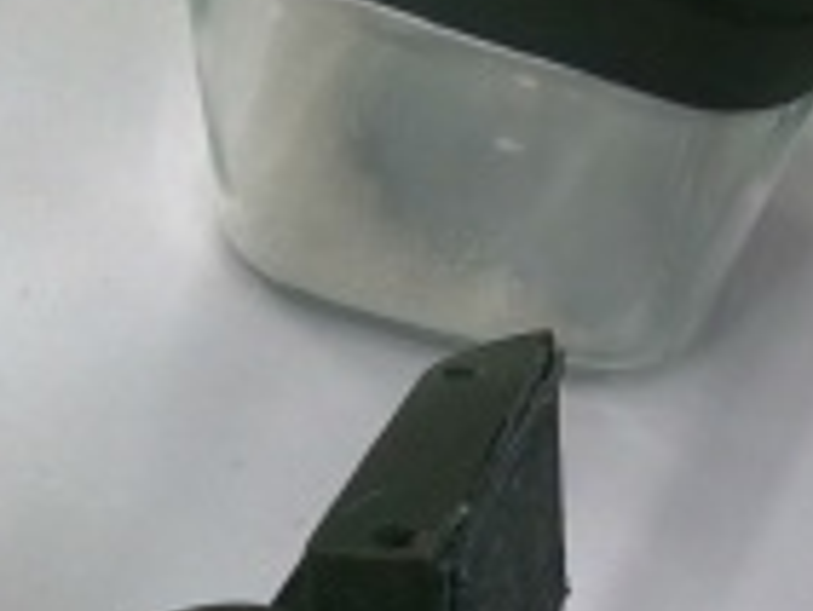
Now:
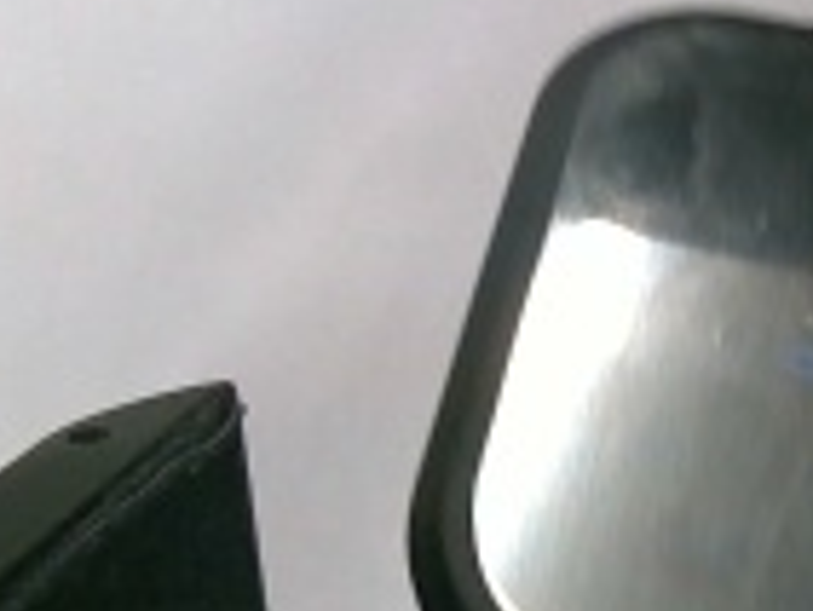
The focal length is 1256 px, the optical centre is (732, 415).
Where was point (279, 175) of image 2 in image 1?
out of view
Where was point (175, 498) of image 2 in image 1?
on the gripper
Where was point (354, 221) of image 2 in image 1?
out of view
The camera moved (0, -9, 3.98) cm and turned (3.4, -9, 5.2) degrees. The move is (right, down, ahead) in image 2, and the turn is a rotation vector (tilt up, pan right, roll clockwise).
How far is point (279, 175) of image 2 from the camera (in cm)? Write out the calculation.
In image 1: out of view, so can't triangulate
Estimated depth: about 21.4 cm
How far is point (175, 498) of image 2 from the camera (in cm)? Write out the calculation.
In image 1: it moves with the camera, so can't triangulate
Estimated depth: about 8.3 cm
